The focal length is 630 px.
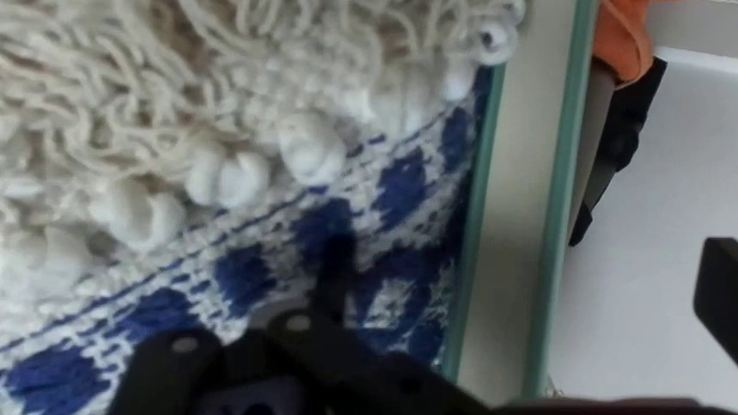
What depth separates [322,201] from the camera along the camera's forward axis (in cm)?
14.8

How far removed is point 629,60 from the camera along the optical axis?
1.209ft

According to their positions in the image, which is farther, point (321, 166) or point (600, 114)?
point (600, 114)

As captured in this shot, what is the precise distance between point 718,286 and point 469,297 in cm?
6.4

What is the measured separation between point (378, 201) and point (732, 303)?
3.35 inches

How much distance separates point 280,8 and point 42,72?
1.69 inches

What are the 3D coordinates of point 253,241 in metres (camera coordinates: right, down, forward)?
(-0.026, 0.008, 0.145)

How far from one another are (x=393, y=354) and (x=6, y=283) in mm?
78

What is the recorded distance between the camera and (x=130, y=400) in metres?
0.097

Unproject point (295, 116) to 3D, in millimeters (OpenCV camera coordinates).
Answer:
(-15, -19, 132)

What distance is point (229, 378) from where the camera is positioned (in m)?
0.113

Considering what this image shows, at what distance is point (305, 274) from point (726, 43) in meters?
1.059

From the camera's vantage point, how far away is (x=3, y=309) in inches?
5.04

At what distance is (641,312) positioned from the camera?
0.757m

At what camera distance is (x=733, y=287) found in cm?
13.7

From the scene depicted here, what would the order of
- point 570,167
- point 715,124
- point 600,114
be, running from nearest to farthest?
1. point 570,167
2. point 600,114
3. point 715,124

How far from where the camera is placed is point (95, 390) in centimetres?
14.7

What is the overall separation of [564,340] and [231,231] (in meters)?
0.696

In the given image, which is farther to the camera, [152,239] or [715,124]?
[715,124]

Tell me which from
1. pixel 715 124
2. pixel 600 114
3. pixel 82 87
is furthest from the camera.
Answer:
pixel 715 124

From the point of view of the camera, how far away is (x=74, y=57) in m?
0.111

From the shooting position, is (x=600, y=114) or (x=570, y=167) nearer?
(x=570, y=167)

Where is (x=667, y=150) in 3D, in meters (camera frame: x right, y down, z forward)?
(0.434, -0.083, 0.894)
